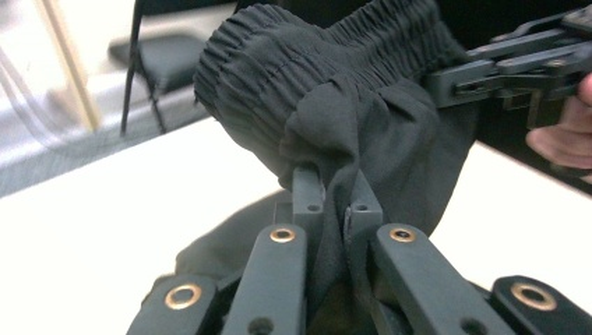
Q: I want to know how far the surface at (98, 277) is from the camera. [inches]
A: 10.8in
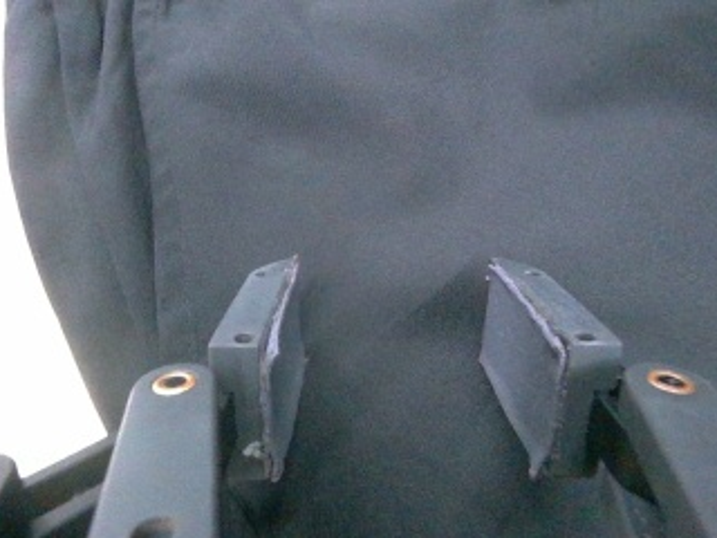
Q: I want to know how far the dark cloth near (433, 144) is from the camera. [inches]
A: 6.0in
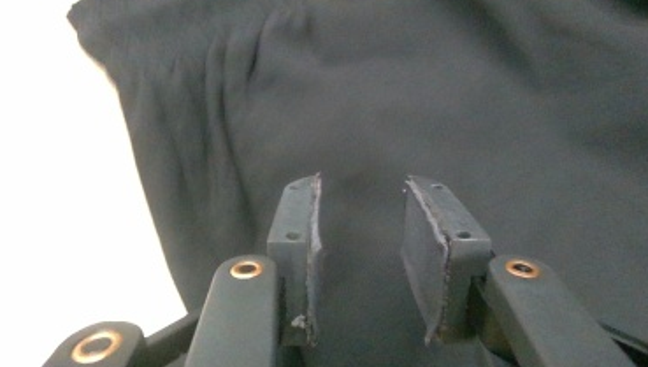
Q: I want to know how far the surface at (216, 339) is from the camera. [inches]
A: 2.0in
